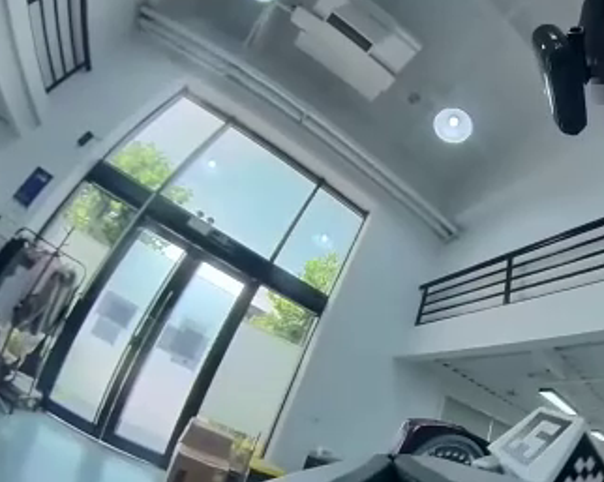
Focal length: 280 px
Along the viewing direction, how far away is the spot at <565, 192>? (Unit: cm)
It's about 270.1cm away.

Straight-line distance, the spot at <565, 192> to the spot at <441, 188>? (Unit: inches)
My estimate is 98.9in.

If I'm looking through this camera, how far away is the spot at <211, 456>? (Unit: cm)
Roughly 218.9cm from the viewpoint.

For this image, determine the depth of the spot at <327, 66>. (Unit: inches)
Somewhere near 156.8in.

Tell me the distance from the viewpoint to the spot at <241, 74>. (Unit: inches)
It's about 165.0in away.

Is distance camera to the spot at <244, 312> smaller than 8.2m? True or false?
True.

